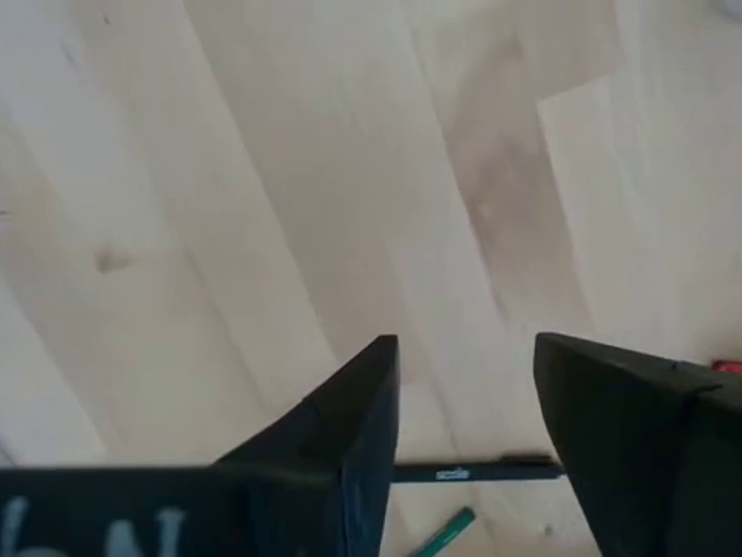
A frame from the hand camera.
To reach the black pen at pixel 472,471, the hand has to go right.
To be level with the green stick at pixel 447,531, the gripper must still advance 14.3 cm.
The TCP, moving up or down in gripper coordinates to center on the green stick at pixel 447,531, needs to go 20.7 cm down.
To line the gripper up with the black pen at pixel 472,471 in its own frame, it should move 2.1 cm right and 16.1 cm down.
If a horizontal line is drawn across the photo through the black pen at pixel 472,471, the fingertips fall above it.
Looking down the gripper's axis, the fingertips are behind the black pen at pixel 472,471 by 14.6 cm.
